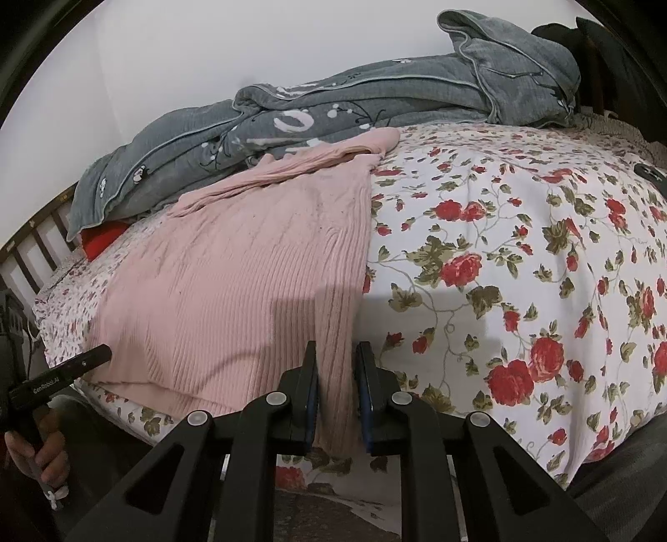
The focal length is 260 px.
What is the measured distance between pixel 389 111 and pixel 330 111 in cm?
13.3

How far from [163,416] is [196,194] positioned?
369 mm

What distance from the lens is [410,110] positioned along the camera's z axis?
1.533ft

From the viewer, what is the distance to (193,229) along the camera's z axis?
258 mm

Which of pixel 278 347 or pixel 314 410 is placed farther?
pixel 278 347

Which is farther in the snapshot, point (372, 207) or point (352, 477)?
point (372, 207)

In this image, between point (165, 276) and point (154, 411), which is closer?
point (154, 411)

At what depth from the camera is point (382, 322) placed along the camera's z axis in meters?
0.12

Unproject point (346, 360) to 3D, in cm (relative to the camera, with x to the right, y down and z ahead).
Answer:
(0.3, 2.9, 9.6)

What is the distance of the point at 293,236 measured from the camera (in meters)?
0.16

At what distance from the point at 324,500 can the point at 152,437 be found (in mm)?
124

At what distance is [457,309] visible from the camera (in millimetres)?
108

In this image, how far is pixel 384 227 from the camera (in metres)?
0.15

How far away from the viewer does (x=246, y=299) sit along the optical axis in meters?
0.14

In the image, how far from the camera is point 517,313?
0.10m

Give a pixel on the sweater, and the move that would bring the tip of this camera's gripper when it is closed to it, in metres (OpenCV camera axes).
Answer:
(234, 275), offset (-0.068, -0.042, 0.027)

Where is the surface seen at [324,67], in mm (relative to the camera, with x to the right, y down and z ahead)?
(-49, -744, 650)

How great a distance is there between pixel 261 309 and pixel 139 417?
13.7cm
